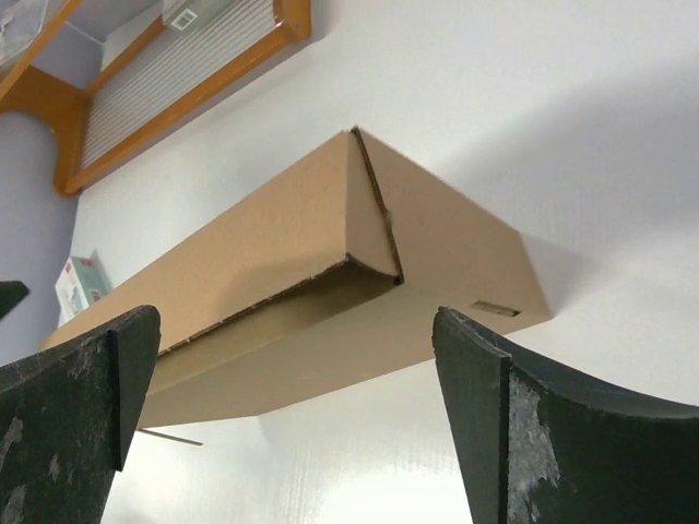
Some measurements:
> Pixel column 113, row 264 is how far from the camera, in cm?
60.6 centimeters
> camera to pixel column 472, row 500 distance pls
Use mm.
116 millimeters
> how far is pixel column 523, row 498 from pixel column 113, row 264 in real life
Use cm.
62.4 centimeters
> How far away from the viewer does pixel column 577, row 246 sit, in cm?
29.0 centimeters
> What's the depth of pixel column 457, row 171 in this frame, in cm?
34.2 centimeters
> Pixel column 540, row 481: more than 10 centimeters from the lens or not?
no
